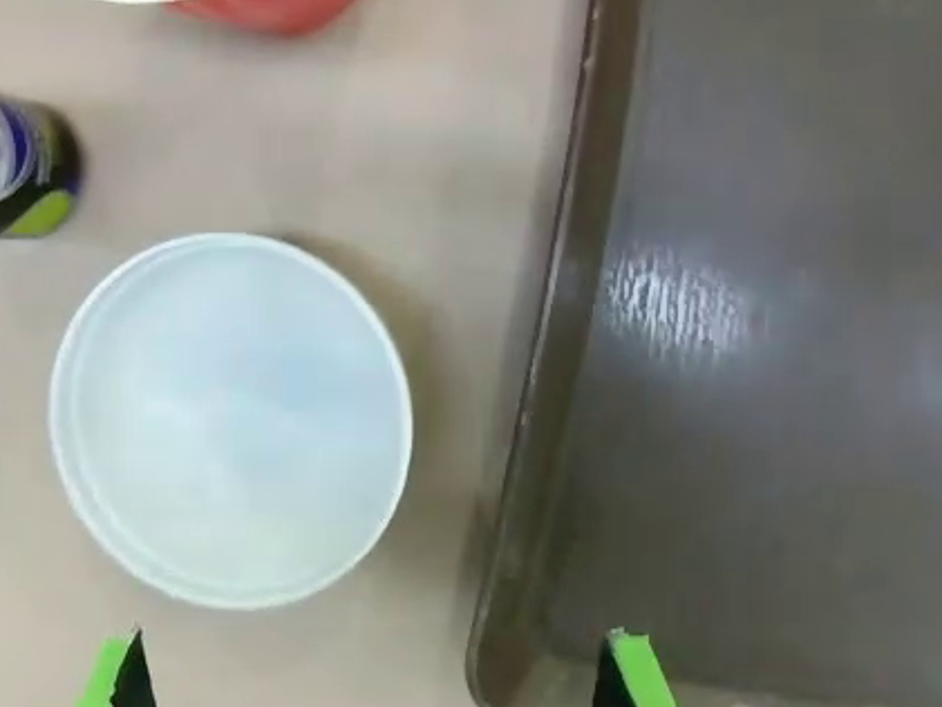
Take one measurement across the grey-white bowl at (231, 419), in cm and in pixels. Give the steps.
Physical size ≈ 11.3 cm
Opposite edges: (230, 233), (230, 609)
Apparent size = 609 - 233 = 376 px
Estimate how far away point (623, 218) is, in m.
0.242
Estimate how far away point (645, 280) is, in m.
0.245
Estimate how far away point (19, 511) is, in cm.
30.6
